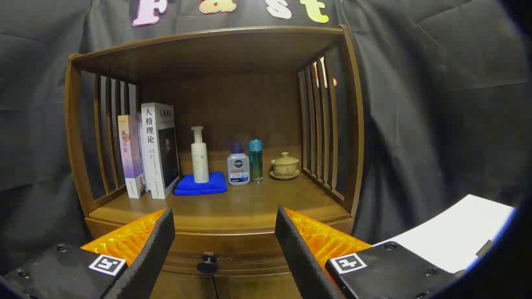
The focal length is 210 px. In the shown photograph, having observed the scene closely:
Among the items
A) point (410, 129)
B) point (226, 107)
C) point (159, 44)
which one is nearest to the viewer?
point (159, 44)

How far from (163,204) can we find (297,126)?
45.3cm

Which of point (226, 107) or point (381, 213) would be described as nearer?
point (226, 107)

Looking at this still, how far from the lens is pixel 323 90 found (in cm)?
49.5

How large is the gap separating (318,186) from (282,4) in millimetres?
1282

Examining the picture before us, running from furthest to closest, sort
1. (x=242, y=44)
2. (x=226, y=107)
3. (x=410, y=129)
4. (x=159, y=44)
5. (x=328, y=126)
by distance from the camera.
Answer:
1. (x=410, y=129)
2. (x=226, y=107)
3. (x=328, y=126)
4. (x=242, y=44)
5. (x=159, y=44)

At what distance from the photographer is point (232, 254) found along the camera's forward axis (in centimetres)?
28.7

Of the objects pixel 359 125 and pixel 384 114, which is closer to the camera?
pixel 359 125

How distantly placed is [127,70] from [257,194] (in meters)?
0.461

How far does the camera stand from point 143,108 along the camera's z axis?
0.391 meters

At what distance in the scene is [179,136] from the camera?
60.8 cm

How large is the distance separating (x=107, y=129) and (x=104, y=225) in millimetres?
267

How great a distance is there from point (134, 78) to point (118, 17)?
2.880ft

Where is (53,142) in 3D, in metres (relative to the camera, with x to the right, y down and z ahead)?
(-0.859, -0.002, 0.543)

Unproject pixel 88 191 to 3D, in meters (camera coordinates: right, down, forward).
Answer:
(-0.342, 0.110, 0.308)

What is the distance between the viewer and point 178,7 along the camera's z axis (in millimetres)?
924

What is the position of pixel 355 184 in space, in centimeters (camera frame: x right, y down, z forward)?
(15.1, 6.8, 32.9)

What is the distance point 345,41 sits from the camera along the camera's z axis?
31.6 centimetres

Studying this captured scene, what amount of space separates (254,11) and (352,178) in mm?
1228

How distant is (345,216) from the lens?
1.070ft

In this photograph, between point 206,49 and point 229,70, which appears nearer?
point 206,49

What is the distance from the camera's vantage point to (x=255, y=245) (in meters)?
0.290

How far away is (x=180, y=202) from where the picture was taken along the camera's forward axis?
1.366 feet
